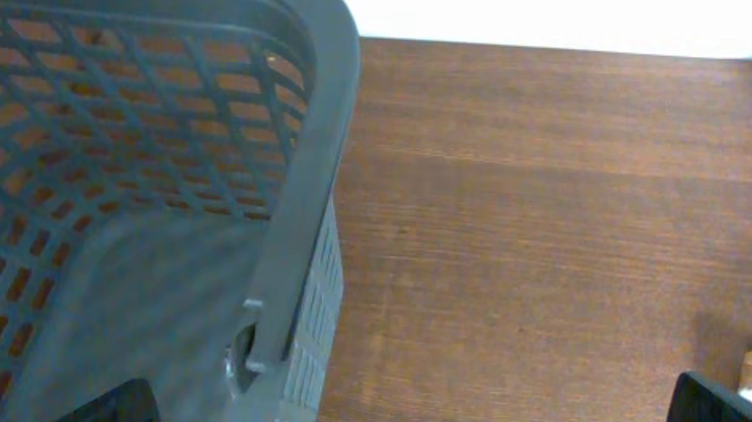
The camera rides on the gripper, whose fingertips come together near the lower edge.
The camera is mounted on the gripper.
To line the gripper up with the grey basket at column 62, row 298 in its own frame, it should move 29.8 cm to the left and 17.4 cm down.
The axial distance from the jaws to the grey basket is 28.7 cm.
